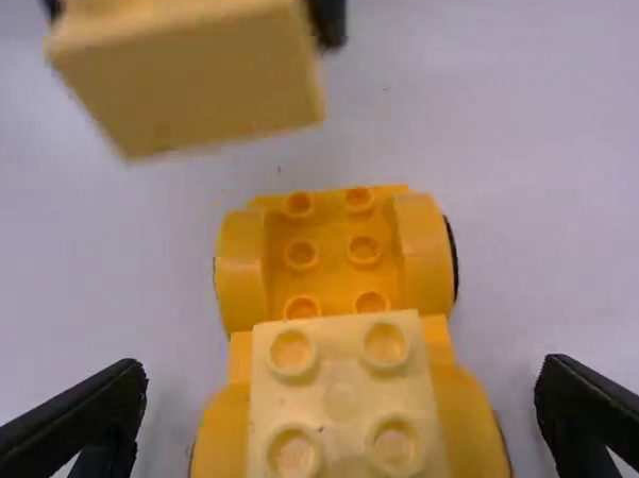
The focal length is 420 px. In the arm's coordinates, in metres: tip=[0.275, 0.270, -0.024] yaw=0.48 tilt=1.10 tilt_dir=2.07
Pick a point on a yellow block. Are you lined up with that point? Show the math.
Yellow block: pixel (181, 57)
Going straight down, the gripper lands at: (344, 380)
Error right in the picture ≈ -0.018 m
Error up in the picture ≈ 0.020 m
Picture right, in the arm's axes = (cos(yaw), sin(yaw)) = (cos(0.48), sin(0.48)) = (0.887, 0.462)
Picture up, in the arm's axes = (-sin(yaw), cos(yaw)) = (-0.462, 0.887)
Move = error right × picture right + error up × picture up = -0.018 × (0.887, 0.462) + 0.020 × (-0.462, 0.887) = (-0.025, 0.009) m
Goal = tip + move = (0.275, 0.270) + (-0.025, 0.009) = (0.250, 0.279) m
Distance to move = √((-0.025)² + 0.009²) = 0.027 m
Lined up (within 0.02 m)? 0.027 ≥ 0.02, so no
